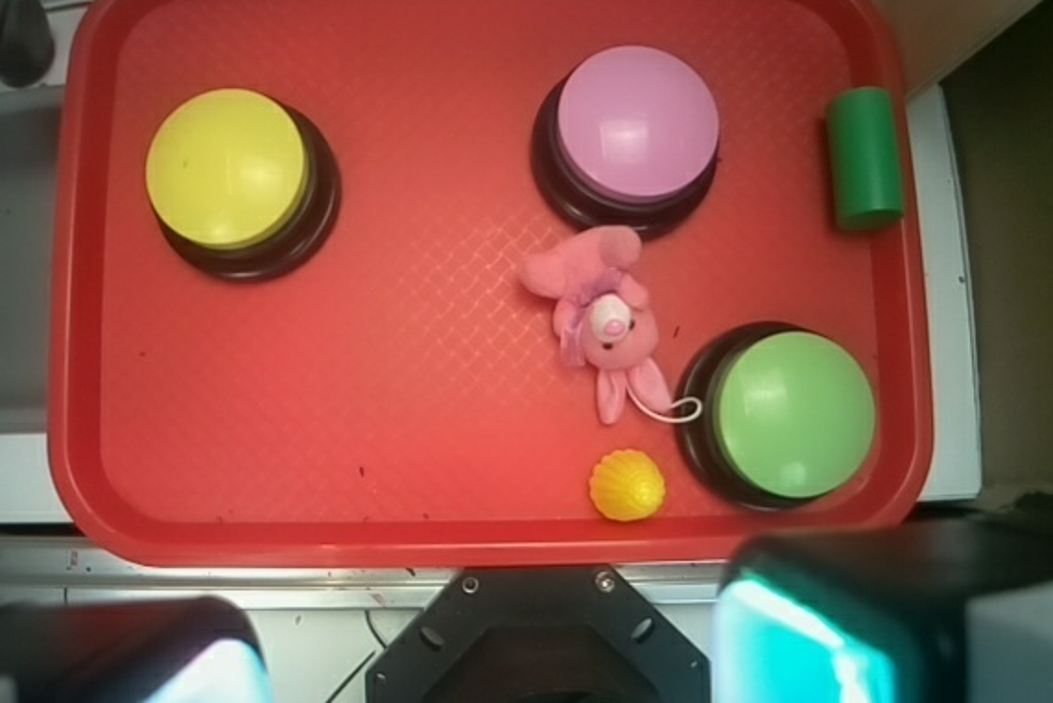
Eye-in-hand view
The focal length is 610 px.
If I tell a helper to swap the yellow corn toy with the yellow-topped button at column 231, row 172, in which direction would they carry the yellow-topped button at column 231, row 172 across the image, left or right?
right
Going to the green cylinder at column 865, row 155 after the yellow-topped button at column 231, row 172, would the gripper head left or right?
right
